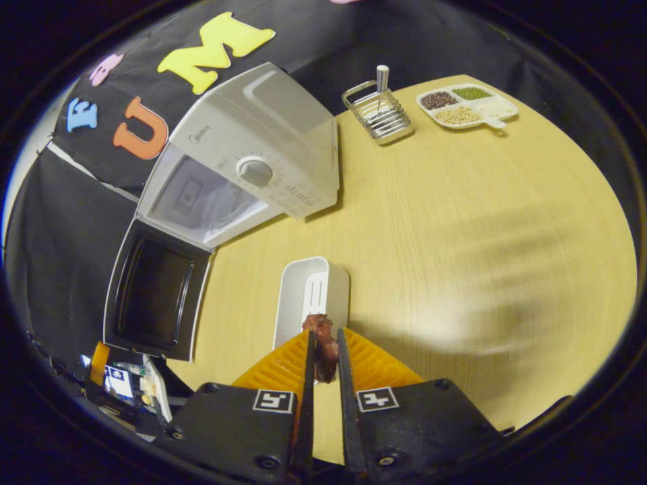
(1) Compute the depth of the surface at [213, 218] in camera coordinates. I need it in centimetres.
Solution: 48.1 centimetres
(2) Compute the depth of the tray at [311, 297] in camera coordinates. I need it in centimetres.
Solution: 26.5 centimetres
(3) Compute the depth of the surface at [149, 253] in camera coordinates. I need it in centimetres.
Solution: 37.1 centimetres
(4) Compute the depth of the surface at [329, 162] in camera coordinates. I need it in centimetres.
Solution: 30.6 centimetres
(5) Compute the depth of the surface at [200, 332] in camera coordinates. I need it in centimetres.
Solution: 41.8 centimetres
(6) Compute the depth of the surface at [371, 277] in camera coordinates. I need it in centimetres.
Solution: 24.5 centimetres
